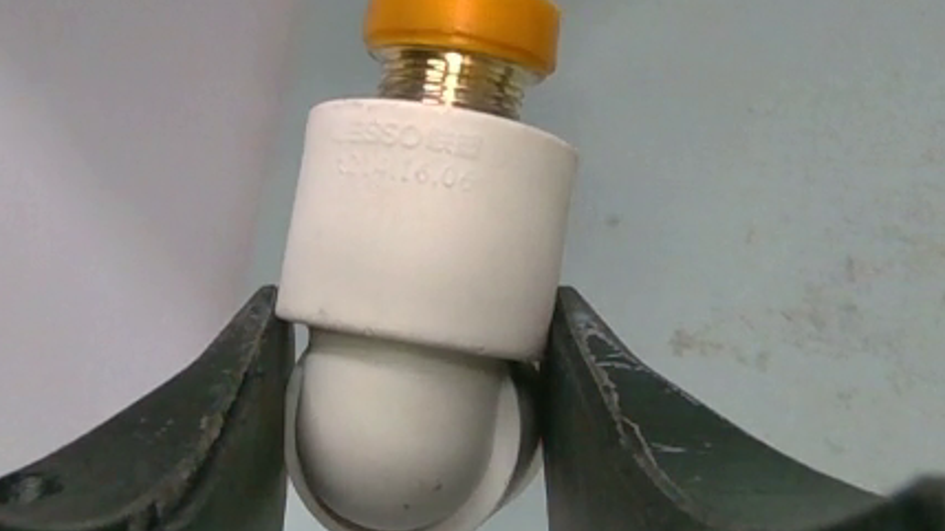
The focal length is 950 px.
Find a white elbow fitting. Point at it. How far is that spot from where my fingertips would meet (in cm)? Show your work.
Where the fingertips would meet: at (425, 300), depth ≈ 14.9 cm
White elbow fitting: at (430, 208), depth ≈ 11.7 cm
Forward = object depth - fingertip depth = 11.7 - 14.9 = -3.2 cm
Right of the fingertips ≈ 0.1 cm
Down from the fingertips ≈ -1.5 cm
Distance = √(forward² + right² + down²) = √((-3.2)² + 0.1² + (-1.5)²) = 3.5 cm
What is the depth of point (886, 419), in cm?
33.5
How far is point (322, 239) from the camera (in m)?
0.121
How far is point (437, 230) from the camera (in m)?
0.117
